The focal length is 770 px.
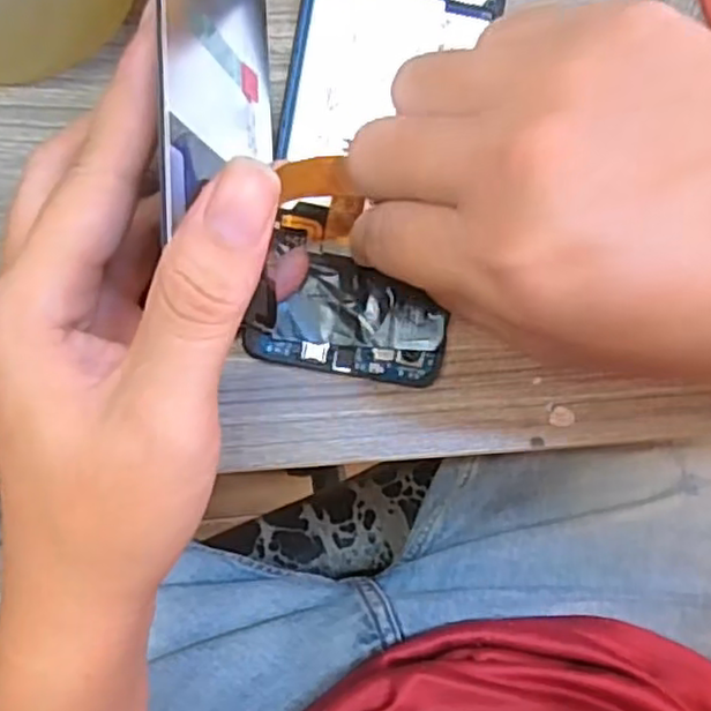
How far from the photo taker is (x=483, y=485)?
491mm

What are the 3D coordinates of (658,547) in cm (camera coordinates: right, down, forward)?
(17.4, 11.5, 45.1)

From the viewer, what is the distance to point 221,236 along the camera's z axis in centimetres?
18.6

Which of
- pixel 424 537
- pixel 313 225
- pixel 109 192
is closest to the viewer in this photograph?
pixel 109 192

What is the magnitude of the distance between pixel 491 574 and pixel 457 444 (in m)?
0.193

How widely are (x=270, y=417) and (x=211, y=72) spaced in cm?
11.7

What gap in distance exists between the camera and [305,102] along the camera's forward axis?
0.291m

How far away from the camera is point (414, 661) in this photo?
1.285ft

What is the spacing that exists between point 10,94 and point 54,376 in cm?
13.3

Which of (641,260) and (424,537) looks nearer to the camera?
(641,260)

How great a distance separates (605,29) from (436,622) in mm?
332

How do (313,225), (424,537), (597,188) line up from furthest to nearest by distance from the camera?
(424,537) > (313,225) > (597,188)

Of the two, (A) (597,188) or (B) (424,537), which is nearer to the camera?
(A) (597,188)

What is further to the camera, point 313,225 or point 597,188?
point 313,225

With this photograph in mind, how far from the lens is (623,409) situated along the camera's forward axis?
307 mm

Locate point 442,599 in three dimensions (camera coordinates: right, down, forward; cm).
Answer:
(5.0, 14.5, 44.1)

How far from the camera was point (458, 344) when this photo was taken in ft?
0.987

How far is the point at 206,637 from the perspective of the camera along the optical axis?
429 mm

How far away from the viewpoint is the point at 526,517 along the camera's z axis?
0.469m

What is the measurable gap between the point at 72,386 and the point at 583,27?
0.514 ft

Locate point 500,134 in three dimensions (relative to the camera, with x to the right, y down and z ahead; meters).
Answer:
(0.034, -0.052, 0.196)

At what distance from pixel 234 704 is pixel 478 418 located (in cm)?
23.0

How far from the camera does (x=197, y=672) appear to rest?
16.12 inches
